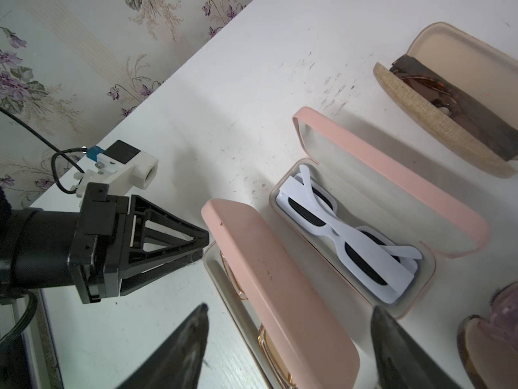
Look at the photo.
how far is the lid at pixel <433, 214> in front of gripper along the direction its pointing I'd say 6.9 cm.
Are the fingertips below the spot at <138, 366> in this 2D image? No.
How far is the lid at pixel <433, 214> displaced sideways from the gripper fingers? Best guess: 10.4 cm right.
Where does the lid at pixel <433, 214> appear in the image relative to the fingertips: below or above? The lid at pixel <433, 214> appears above the fingertips in the image.
